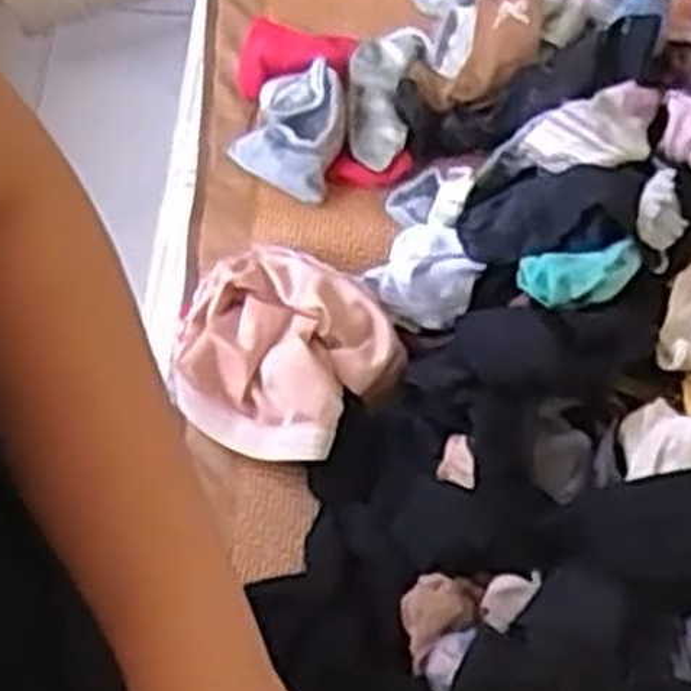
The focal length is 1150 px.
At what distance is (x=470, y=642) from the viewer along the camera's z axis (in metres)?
0.772

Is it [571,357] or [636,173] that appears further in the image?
[636,173]

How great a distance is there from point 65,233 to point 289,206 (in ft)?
1.999

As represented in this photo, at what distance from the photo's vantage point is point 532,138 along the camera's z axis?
0.933m

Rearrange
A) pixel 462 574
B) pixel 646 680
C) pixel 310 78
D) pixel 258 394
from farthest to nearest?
pixel 310 78, pixel 258 394, pixel 462 574, pixel 646 680

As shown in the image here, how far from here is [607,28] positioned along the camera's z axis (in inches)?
38.51

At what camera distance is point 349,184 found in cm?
100.1

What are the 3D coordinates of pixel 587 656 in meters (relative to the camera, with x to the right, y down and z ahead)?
(0.150, 0.194, 0.725)

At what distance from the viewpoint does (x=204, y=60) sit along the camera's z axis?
1064 millimetres

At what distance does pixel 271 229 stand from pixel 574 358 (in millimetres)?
302

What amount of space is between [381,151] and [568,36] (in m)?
0.184

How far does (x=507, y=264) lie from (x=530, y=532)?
0.705 ft

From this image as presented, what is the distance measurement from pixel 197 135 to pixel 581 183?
0.357 meters

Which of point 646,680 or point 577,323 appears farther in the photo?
point 577,323

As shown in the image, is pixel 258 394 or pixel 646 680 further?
pixel 258 394

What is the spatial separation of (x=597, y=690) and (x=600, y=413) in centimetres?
22.3

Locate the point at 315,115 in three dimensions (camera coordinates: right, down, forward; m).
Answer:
(-0.026, -0.194, 0.971)

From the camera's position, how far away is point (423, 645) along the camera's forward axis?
79.5cm

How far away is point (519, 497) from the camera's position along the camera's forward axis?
80.7cm

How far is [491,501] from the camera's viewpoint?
81.4 centimetres

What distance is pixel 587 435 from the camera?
84.3cm

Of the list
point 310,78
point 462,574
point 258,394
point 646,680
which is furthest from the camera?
point 310,78

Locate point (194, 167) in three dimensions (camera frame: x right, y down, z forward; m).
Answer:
(-0.135, -0.160, 1.028)
